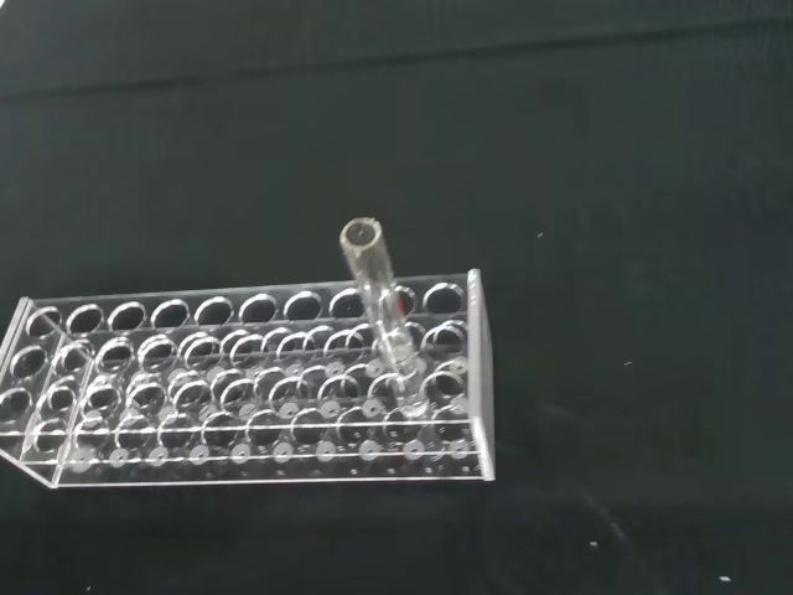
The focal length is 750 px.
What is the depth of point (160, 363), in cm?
38.7
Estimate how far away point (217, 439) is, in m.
0.40
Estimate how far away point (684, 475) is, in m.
0.37
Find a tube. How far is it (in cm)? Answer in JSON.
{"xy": [378, 311], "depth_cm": 33.0}
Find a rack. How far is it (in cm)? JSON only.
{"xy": [255, 387], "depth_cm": 38.2}
